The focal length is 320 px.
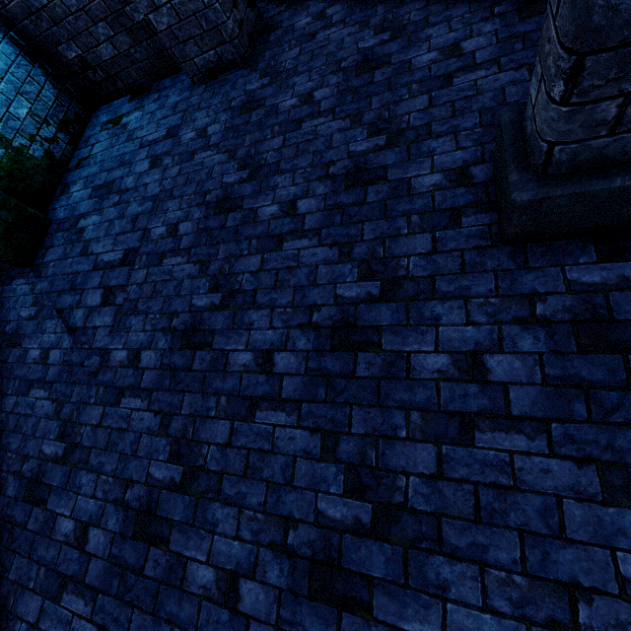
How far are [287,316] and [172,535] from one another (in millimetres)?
1835

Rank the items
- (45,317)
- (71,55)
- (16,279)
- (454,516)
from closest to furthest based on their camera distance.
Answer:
(454,516)
(45,317)
(16,279)
(71,55)

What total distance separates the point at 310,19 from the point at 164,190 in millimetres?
2936

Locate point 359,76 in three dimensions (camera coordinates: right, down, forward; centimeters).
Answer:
(47, -254, 335)

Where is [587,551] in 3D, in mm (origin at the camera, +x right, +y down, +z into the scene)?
(1299, 1129, 1509)

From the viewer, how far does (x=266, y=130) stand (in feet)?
11.9

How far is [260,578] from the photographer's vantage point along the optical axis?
200cm

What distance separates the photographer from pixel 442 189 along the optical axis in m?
2.49

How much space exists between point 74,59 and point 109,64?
555 mm

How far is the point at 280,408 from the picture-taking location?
2.36 m

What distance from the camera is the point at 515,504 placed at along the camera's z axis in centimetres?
167

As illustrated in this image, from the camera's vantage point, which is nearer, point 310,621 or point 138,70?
point 310,621

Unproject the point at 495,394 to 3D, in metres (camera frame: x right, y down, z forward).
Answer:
(1.07, 0.47, 1.87)

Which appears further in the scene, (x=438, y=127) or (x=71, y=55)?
(x=71, y=55)

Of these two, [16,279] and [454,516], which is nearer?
[454,516]

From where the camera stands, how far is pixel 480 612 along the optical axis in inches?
61.9

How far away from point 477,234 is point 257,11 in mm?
4783

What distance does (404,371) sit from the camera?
2.12 m

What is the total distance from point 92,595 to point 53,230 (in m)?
4.75

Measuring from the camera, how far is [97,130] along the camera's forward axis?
5.45 metres

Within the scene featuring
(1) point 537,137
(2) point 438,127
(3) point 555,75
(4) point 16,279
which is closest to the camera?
(3) point 555,75

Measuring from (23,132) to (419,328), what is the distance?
6446 millimetres

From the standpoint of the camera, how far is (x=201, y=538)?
88.0 inches
